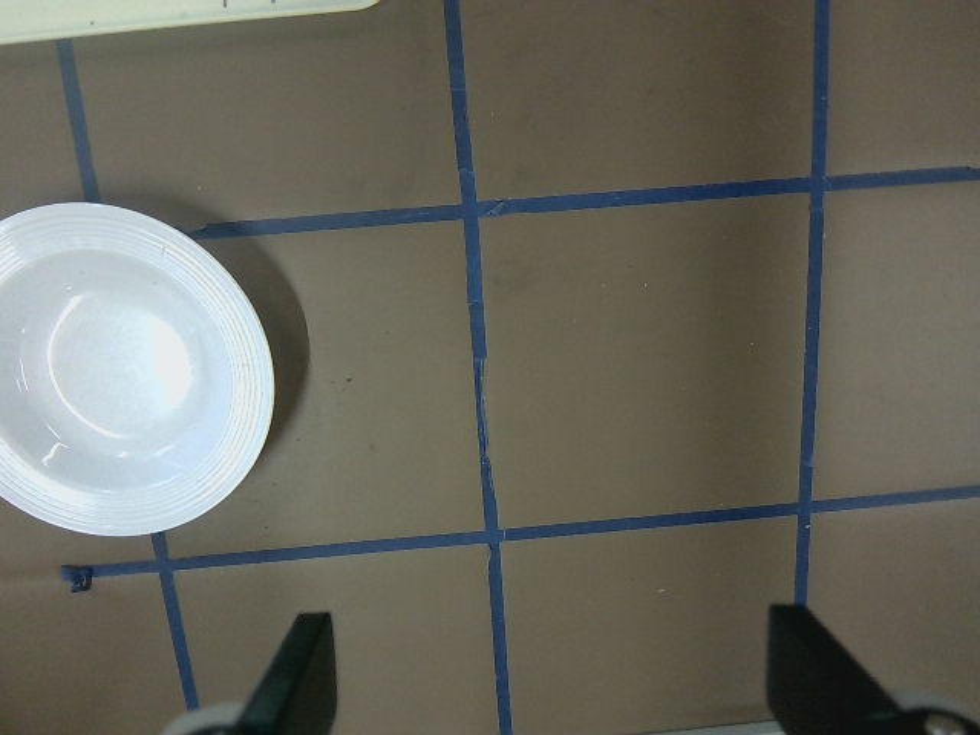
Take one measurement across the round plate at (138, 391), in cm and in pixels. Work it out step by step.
True size ≈ 21.4 cm
Opposite edges: (137, 213), (137, 533)
Size in the image = 533 − 213 = 320 px
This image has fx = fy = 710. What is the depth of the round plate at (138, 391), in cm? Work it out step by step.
Depth = focal length × true size / size in the image = 710 × 21.4 / 320 = 47.5 cm
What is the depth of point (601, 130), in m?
0.469
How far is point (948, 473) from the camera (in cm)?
53.8
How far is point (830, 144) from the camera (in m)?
0.477
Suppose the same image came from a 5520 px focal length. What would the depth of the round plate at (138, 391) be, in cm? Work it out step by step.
Depth = focal length × true size / size in the image = 5520 × 21.4 / 320 = 369.1 cm
